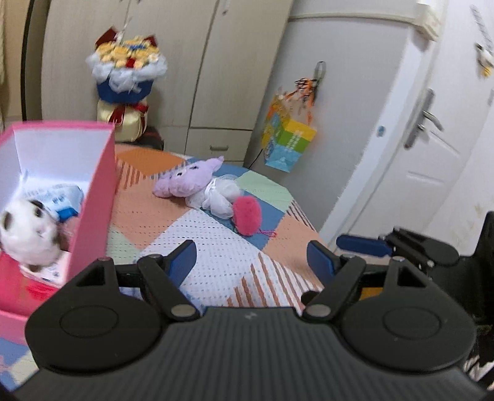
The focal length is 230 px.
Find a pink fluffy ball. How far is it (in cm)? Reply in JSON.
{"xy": [247, 214], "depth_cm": 34.1}
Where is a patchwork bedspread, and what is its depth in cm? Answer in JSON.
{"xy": [216, 256], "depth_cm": 30.5}
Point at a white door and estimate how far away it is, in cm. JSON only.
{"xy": [432, 139], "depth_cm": 67.1}
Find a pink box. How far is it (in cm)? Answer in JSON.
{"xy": [93, 197], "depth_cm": 19.2}
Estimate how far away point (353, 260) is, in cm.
9.5
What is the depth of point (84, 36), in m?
0.556
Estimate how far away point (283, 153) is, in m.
0.804
